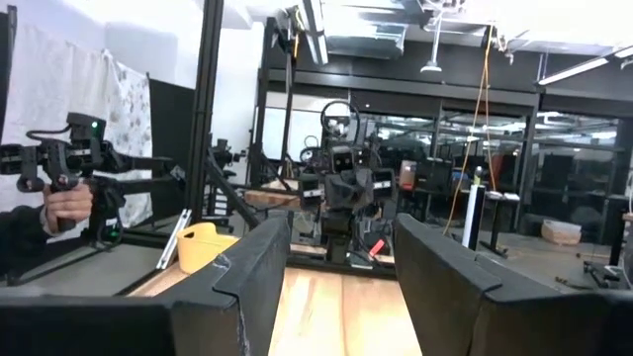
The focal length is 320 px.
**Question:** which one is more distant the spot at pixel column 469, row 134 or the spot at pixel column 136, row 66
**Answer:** Out of the spot at pixel column 469, row 134 and the spot at pixel column 136, row 66, the one further from the camera is the spot at pixel column 469, row 134.

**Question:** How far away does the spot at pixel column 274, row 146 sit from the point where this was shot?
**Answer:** The camera sees the spot at pixel column 274, row 146 at a depth of 3.90 m.

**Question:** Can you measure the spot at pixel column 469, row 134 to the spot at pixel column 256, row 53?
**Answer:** The distance separating the spot at pixel column 469, row 134 and the spot at pixel column 256, row 53 is roughly 3.04 m.

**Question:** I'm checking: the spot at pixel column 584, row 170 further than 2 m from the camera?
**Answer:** Yes.

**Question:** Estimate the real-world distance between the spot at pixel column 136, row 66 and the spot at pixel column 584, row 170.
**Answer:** The segment joining the spot at pixel column 136, row 66 and the spot at pixel column 584, row 170 has a length of 5.78 m.

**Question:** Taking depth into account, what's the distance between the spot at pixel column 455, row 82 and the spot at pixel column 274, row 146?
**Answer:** The Euclidean distance from the spot at pixel column 455, row 82 to the spot at pixel column 274, row 146 measures 2.67 m.

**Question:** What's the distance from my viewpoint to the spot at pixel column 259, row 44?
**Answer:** The camera is separated from the spot at pixel column 259, row 44 by 4.00 m.

